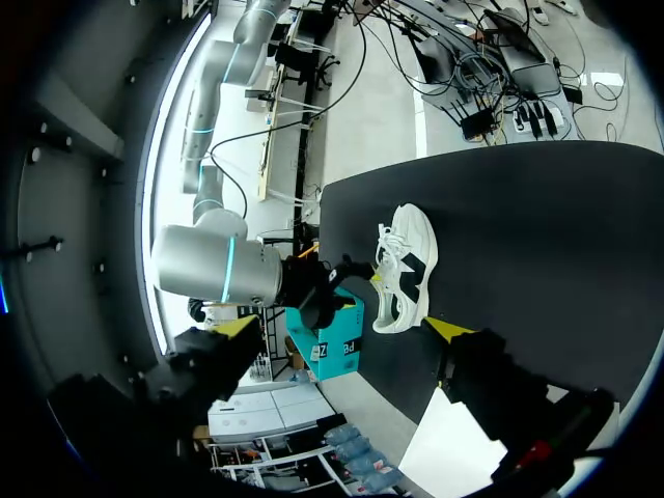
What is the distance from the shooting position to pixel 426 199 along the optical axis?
462mm

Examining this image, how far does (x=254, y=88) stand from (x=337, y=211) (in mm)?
3447

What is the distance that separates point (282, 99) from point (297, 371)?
4.231 m

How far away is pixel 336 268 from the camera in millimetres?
364

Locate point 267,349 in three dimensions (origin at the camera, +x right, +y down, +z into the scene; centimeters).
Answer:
(-114.4, 169.8, 301.0)

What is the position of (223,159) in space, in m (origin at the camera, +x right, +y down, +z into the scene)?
(-1.771, -1.255, 2.825)

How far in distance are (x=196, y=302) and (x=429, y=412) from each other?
2783mm

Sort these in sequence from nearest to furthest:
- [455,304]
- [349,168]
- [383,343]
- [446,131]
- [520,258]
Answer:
[520,258], [455,304], [383,343], [446,131], [349,168]

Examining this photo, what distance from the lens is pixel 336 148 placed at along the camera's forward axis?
250.5 cm

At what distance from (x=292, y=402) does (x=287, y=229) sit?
278.3 centimetres

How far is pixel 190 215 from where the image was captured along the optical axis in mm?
2682

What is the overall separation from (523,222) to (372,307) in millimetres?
485

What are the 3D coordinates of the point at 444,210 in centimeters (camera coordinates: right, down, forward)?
(22.1, -6.6, 42.0)

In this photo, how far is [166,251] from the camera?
219 millimetres

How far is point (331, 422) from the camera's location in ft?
7.199

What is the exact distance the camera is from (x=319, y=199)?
2.942 meters

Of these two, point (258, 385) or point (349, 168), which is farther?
point (258, 385)

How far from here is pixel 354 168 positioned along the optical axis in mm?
2162

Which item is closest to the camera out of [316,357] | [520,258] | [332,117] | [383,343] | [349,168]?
[520,258]

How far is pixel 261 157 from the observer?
2.990 meters

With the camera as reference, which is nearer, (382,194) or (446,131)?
(382,194)

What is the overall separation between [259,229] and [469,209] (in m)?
3.223

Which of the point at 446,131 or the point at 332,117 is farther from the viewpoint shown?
the point at 332,117
